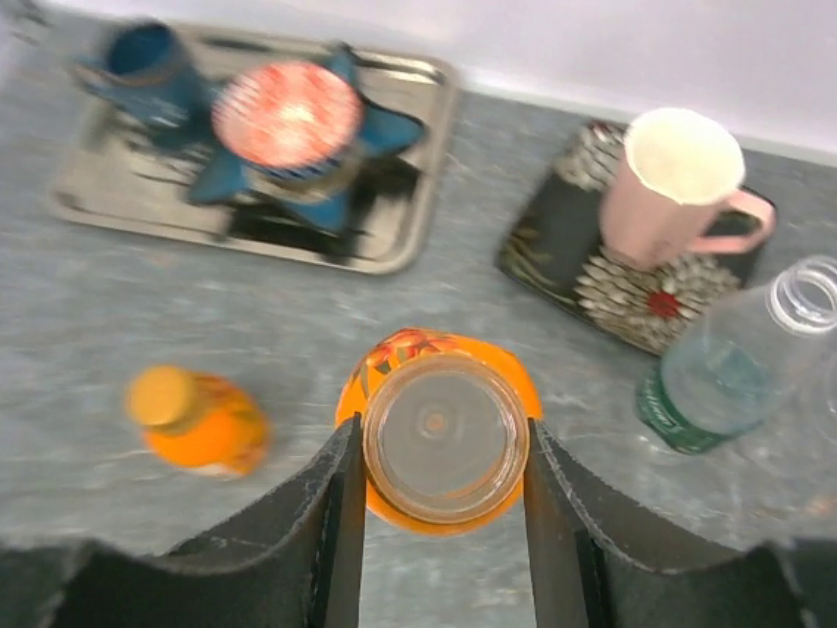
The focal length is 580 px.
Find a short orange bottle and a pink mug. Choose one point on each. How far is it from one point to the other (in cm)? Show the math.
Short orange bottle: at (209, 424), depth ≈ 35.9 cm
Pink mug: at (678, 184), depth ≈ 41.1 cm
Difference in the image plane ≈ 35.5 cm
Depth difference = 41.1 − 35.9 = 5.2 cm
Straight-line distance = √(difference in the image plane² + depth difference²) = √(35.5² + 5.2²) = 35.9 cm
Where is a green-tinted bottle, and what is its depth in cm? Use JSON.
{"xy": [715, 377], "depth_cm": 30.8}
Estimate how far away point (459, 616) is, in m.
0.40
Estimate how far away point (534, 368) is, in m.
0.47
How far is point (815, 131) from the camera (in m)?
0.56
